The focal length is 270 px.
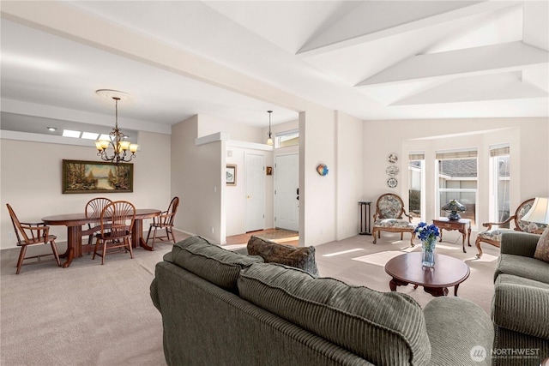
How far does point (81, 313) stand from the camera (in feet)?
8.27

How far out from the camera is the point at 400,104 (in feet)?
15.3

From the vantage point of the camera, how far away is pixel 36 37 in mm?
2828

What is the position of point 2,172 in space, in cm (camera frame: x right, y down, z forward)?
(-503, -19, 491)

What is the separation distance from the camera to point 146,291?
3023 mm

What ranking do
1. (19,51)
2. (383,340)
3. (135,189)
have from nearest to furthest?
(383,340)
(19,51)
(135,189)

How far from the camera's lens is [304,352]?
2.74 feet

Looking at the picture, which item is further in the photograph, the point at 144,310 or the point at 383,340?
the point at 144,310

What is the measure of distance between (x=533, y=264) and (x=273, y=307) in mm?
2681

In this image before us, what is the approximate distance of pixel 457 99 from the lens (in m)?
4.18

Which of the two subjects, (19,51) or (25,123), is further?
(25,123)

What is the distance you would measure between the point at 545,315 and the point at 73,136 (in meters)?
7.45

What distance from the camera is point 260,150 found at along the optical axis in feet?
22.2

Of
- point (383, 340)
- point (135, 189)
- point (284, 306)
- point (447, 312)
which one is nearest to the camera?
point (383, 340)

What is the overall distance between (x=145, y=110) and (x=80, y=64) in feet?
6.84

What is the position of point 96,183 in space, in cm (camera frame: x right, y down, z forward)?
(-394, 0, 590)

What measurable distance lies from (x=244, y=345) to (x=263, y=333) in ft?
0.48

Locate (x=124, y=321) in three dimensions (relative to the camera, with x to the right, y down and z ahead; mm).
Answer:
(-1326, 1231, 2357)

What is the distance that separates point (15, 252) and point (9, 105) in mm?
2652

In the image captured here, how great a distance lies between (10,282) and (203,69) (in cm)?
350

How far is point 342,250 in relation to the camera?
4.66m

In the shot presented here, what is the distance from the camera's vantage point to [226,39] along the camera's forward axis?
108 inches

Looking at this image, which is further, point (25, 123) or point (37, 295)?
point (25, 123)
